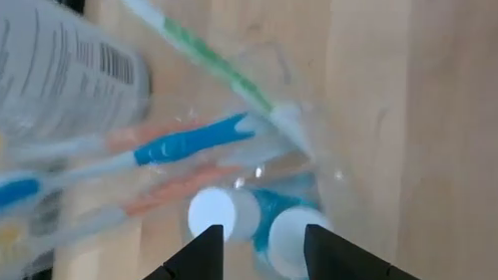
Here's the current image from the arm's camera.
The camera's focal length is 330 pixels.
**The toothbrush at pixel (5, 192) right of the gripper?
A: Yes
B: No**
B

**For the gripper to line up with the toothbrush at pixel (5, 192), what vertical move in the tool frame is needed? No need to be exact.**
2 centimeters up

